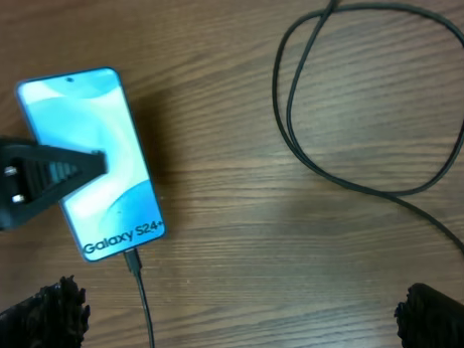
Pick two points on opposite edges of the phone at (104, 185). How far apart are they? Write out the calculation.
Real span ≈ 15.3 cm
Edges: (63, 75), (128, 247)
Apparent span = √((128 - 63)² + (247 - 75)²) = 184 px
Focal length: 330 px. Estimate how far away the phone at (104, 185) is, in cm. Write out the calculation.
Depth = focal length × real span / apparent span = 330 × 15.3 / 184 = 27.4 cm
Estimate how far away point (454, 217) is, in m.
0.316
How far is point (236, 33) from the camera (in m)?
0.350
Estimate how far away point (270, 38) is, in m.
0.343
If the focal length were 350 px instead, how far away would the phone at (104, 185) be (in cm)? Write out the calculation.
Depth = focal length × real span / apparent span = 350 × 15.3 / 184 = 29.1 cm
